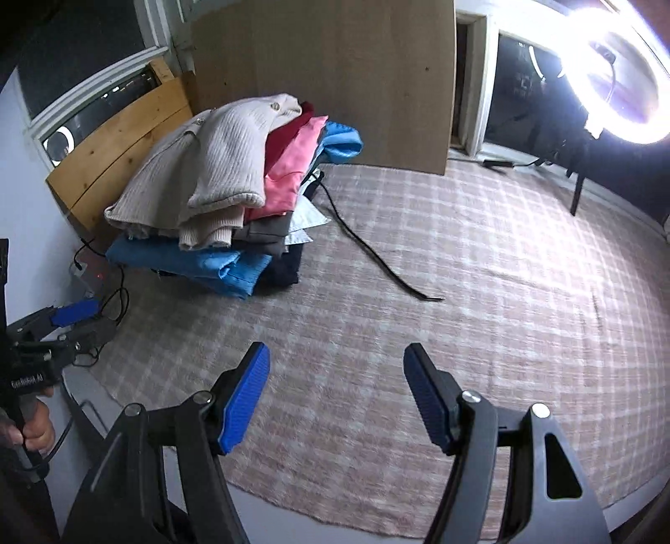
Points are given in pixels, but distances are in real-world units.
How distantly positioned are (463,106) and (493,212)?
0.264m

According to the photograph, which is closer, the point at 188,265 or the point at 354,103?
the point at 188,265

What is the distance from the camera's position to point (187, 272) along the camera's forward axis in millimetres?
247

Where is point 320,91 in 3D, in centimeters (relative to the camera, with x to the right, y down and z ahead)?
(-2.8, -34.8, 38.7)

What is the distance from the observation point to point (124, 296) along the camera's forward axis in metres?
0.357

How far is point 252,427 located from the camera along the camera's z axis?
235 mm

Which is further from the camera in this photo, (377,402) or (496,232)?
(496,232)

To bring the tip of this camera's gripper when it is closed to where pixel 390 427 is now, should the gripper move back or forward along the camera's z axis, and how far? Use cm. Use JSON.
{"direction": "forward", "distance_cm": 9.6}

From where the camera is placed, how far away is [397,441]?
0.215 meters

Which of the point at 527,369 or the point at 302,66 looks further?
the point at 302,66

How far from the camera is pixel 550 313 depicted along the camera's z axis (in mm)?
263

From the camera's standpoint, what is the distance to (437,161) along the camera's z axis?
0.426 metres

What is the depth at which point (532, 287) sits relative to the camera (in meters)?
0.289

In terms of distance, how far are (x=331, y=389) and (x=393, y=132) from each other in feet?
1.423

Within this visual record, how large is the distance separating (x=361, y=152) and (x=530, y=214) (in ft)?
1.145

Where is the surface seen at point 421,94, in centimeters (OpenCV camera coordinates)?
(15.0, -31.9, 34.5)

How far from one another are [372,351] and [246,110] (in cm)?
30.9

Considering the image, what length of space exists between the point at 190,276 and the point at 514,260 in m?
0.431

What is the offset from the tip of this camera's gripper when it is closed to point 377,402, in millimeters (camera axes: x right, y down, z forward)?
(43, 91, 112)

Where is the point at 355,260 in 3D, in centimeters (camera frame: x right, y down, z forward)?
(2.7, -2.4, 34.5)

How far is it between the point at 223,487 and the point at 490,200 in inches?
19.93

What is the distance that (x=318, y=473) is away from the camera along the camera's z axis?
0.204m

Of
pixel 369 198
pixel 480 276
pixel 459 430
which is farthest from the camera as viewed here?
pixel 369 198

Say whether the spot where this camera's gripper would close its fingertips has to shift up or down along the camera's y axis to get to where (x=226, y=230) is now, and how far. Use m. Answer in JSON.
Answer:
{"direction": "up", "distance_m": 0.080}

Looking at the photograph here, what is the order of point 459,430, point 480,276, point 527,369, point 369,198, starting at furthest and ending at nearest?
point 369,198
point 480,276
point 527,369
point 459,430

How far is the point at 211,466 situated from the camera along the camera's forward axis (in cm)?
4.5

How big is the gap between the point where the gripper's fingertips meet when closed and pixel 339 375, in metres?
0.149
